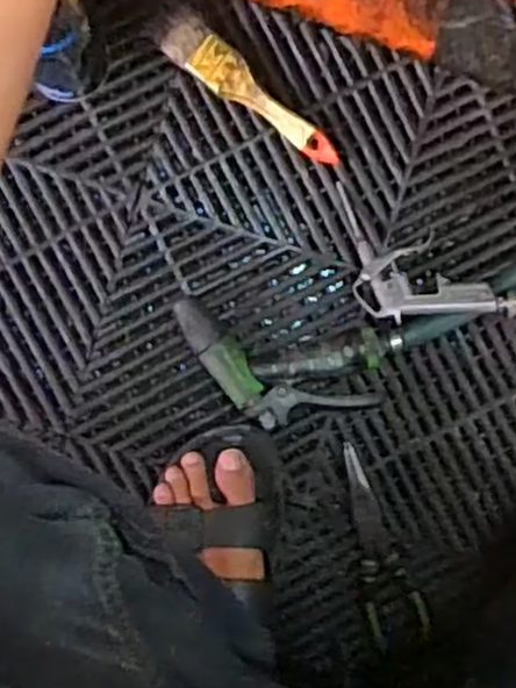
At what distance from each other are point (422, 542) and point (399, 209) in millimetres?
279

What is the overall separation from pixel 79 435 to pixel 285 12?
377mm

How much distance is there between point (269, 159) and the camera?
66.1 cm

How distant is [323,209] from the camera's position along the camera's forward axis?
666mm

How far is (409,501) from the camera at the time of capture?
67.4 cm

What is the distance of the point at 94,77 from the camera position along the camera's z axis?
2.135 feet

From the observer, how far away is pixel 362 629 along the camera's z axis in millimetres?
657

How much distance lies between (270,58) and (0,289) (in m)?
0.284

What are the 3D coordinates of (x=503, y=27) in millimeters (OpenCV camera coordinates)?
(201, -259, 662)

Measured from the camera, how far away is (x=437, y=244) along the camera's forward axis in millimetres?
678

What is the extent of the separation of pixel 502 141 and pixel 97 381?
386 mm

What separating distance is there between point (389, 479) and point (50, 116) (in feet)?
1.319

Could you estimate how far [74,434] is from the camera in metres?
0.656

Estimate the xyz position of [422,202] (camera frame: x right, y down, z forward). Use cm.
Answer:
(13.7, -11.7, 67.2)

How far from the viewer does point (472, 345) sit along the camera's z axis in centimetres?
67.5

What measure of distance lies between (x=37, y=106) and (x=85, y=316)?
173 mm

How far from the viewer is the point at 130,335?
660mm

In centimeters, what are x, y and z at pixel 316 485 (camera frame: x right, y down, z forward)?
(4.8, 11.7, 66.3)
